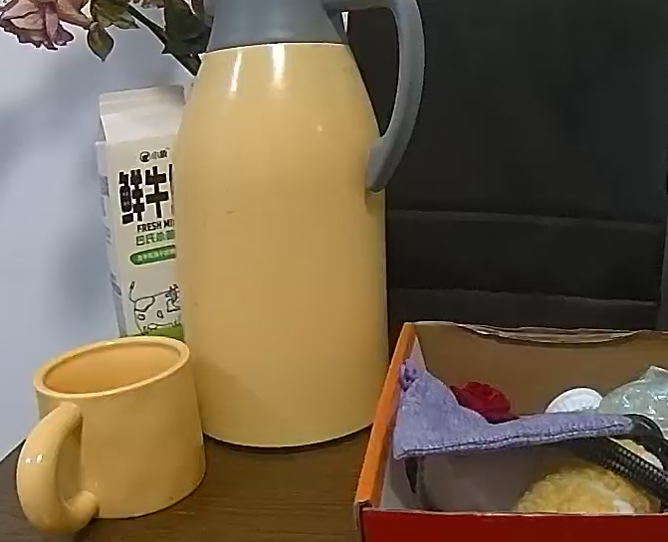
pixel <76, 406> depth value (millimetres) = 373
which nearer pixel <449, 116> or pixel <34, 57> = pixel <449, 116>
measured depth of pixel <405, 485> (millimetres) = 325
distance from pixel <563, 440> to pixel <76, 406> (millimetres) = 247
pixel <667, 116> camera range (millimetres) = 503
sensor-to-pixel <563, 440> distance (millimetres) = 299
